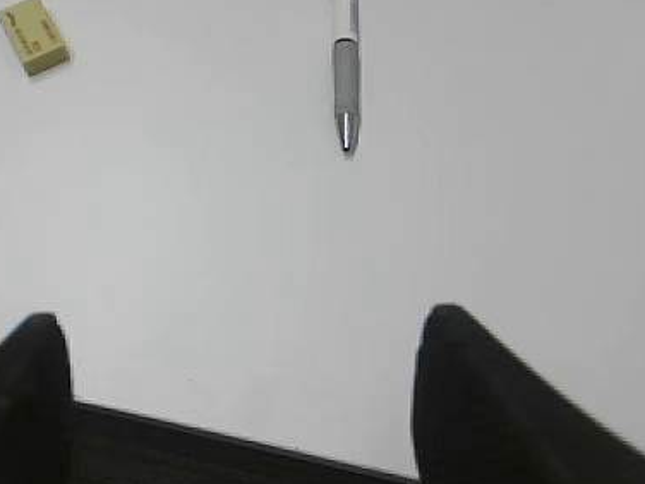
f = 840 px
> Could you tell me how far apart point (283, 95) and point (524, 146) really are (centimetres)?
about 10.8 cm
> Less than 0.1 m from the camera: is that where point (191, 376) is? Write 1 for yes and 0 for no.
0
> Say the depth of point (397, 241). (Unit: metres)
about 0.357 m
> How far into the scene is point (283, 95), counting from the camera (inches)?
about 15.0 in
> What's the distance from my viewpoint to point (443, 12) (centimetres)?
about 40.1 cm
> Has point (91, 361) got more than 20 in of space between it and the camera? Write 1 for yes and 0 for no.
0
